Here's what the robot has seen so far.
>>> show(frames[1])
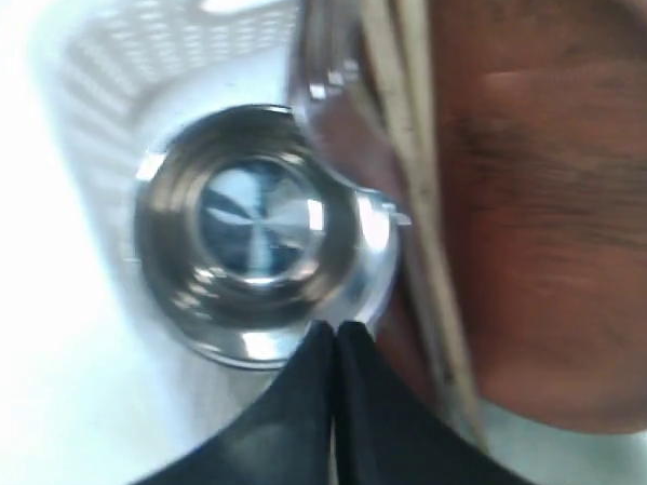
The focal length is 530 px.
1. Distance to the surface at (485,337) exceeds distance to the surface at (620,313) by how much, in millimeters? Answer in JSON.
{"answer_mm": 34}
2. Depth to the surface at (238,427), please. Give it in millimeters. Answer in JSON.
{"answer_mm": 74}
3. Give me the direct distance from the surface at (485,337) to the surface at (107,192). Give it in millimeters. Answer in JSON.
{"answer_mm": 147}
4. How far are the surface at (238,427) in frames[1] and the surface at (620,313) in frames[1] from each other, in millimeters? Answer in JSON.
{"answer_mm": 118}
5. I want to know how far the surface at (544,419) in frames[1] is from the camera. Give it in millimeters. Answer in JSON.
{"answer_mm": 169}
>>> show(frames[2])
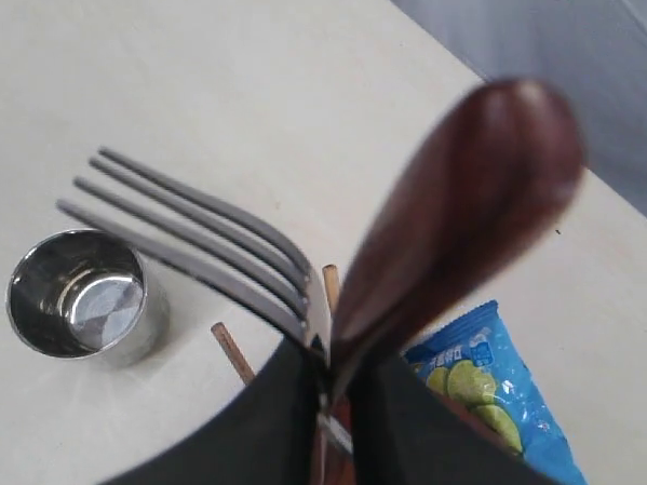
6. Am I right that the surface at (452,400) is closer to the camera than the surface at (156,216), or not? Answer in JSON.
{"answer": true}
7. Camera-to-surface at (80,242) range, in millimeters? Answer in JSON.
{"answer_mm": 284}
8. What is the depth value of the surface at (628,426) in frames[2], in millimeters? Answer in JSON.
{"answer_mm": 362}
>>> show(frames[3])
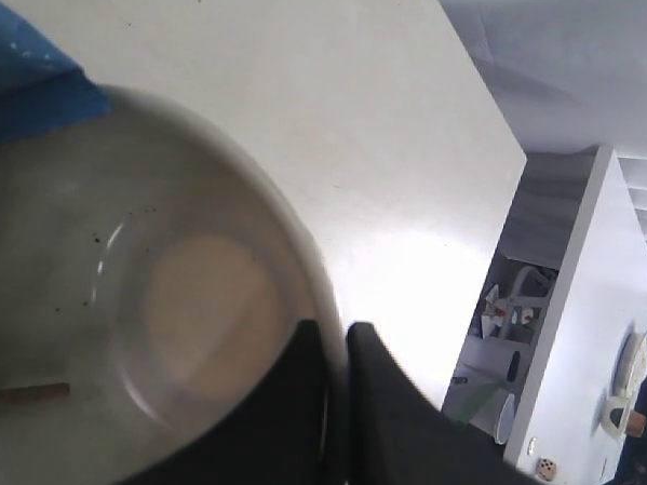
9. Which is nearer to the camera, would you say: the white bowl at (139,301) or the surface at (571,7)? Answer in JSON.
{"answer": "white bowl at (139,301)"}
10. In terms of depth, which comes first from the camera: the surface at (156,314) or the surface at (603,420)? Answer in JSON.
{"answer": "surface at (156,314)"}
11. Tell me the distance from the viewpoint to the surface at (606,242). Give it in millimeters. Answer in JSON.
{"answer_mm": 1054}
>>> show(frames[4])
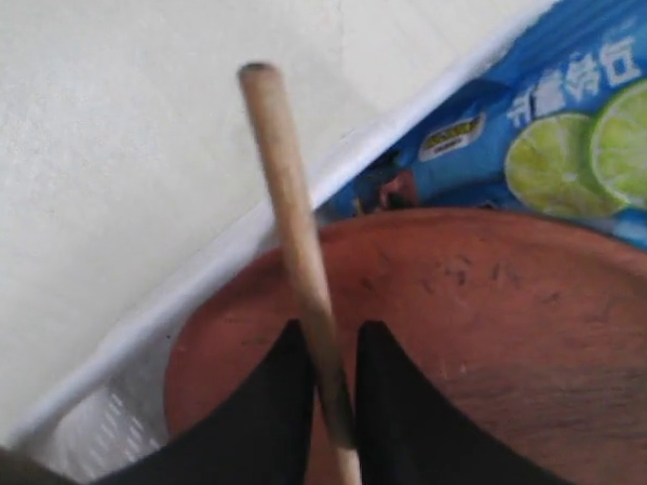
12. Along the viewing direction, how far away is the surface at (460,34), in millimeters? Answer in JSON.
{"answer_mm": 210}
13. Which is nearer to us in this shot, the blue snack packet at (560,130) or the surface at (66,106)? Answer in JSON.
{"answer": "blue snack packet at (560,130)"}
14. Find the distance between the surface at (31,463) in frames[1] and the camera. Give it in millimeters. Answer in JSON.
{"answer_mm": 204}
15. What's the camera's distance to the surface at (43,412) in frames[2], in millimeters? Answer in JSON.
{"answer_mm": 322}
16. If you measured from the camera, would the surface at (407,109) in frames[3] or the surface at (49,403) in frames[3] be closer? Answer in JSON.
{"answer": "surface at (49,403) in frames[3]"}
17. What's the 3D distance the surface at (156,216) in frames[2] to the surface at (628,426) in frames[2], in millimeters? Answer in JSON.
{"answer_mm": 345}
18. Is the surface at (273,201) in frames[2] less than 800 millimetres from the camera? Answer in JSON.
{"answer": true}
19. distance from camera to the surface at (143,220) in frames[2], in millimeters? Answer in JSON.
{"answer_mm": 362}
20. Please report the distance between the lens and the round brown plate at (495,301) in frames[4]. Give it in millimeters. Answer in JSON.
{"answer_mm": 120}
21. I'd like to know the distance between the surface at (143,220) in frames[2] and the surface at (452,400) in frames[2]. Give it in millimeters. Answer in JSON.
{"answer_mm": 231}
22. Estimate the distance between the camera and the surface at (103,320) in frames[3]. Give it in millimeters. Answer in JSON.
{"answer_mm": 169}
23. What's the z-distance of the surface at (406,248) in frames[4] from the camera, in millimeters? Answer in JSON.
{"answer_mm": 118}
